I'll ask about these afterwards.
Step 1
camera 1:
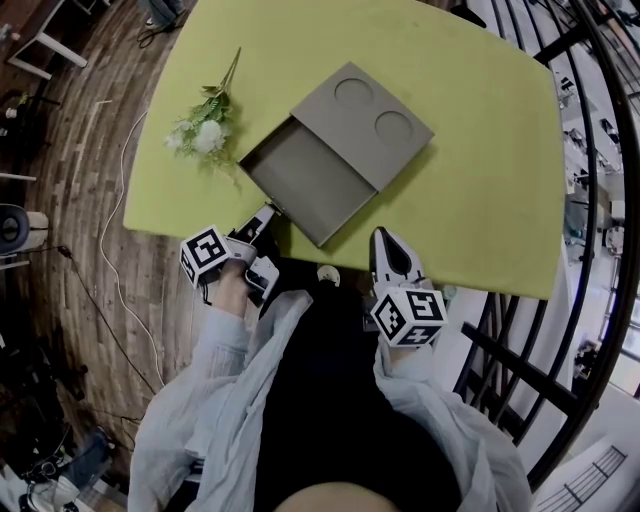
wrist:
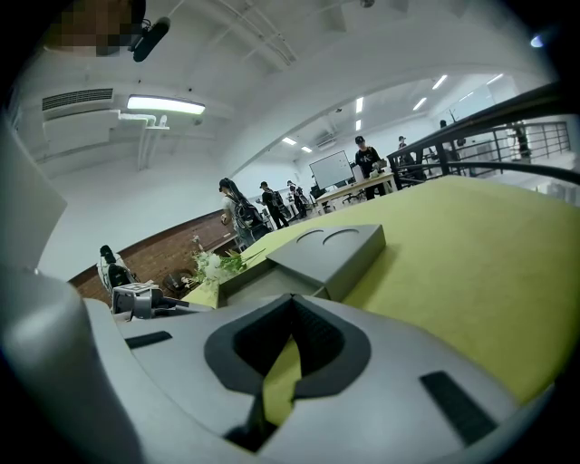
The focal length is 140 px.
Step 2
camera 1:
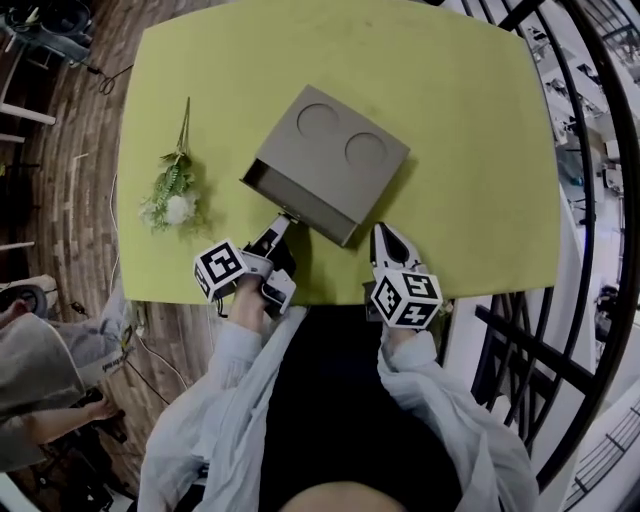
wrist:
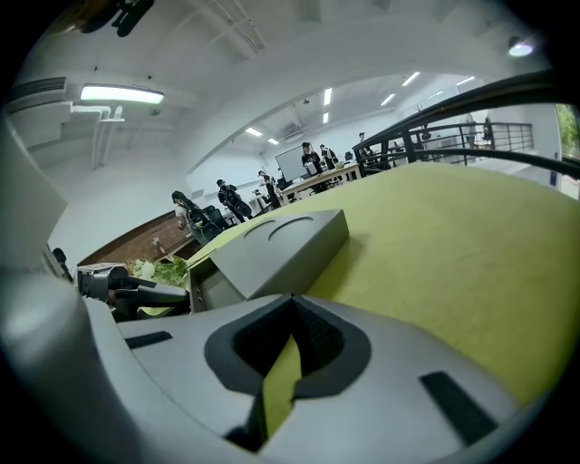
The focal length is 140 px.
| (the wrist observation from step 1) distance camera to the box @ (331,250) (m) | 0.25 |
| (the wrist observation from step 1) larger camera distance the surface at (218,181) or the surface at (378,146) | surface at (378,146) |
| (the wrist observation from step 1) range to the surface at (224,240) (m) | 2.80 |
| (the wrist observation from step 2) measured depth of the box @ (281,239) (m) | 0.19 |
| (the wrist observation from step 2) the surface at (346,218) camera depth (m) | 0.28 |
